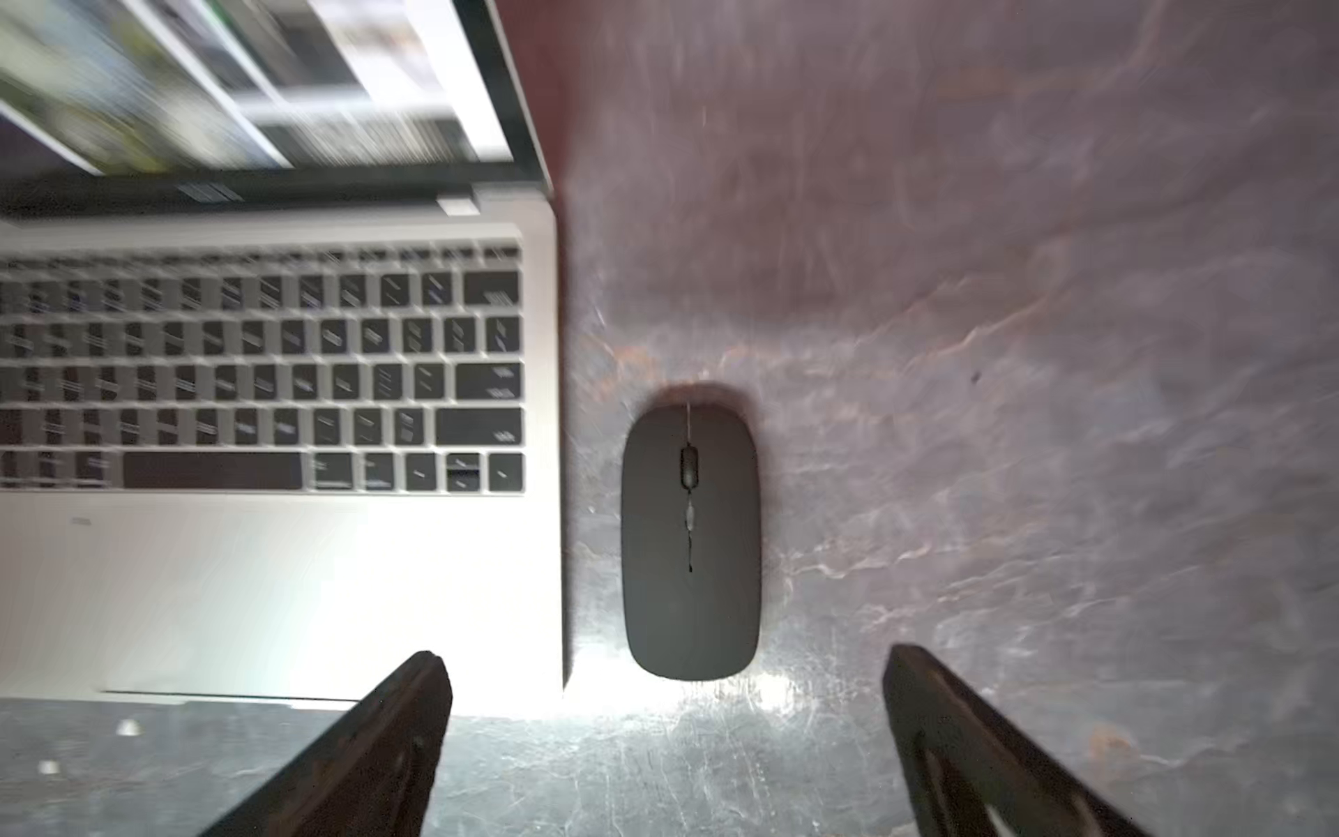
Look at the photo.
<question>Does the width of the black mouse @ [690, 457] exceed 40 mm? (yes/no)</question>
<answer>yes</answer>
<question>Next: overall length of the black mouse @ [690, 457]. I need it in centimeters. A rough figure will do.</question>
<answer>11</answer>
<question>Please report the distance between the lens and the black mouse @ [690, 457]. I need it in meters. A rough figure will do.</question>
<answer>0.20</answer>
